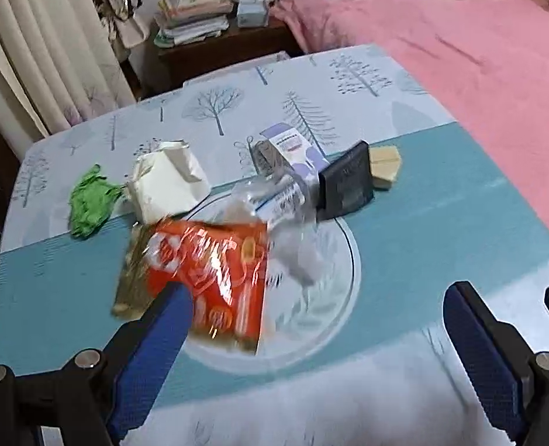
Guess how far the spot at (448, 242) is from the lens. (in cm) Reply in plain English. Close to 32.6 cm.
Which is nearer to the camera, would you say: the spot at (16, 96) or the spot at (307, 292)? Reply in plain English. The spot at (307, 292) is closer to the camera.
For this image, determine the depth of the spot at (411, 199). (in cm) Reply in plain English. It's 36.3 cm away.
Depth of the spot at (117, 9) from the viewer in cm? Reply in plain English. Maybe 87.5 cm.
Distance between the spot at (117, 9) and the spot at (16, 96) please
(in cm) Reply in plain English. 51.1 cm or so.
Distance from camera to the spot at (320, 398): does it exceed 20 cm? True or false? True
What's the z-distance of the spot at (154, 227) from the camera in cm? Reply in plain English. I'd estimate 33.0 cm.
